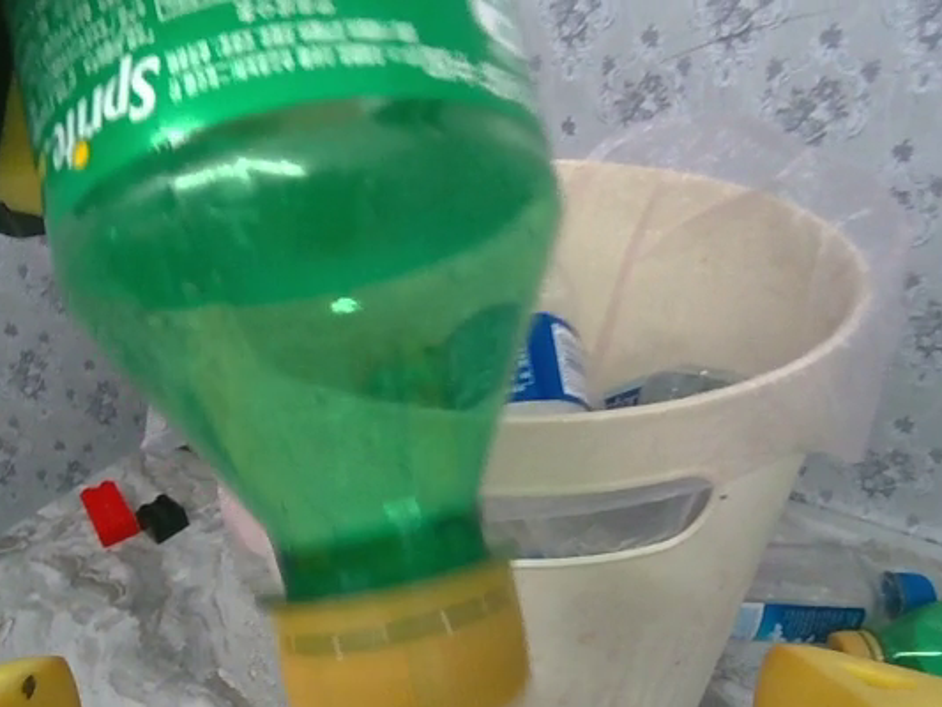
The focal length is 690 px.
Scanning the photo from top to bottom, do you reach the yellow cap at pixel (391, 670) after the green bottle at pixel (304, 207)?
yes
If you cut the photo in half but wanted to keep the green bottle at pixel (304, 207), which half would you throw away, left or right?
right
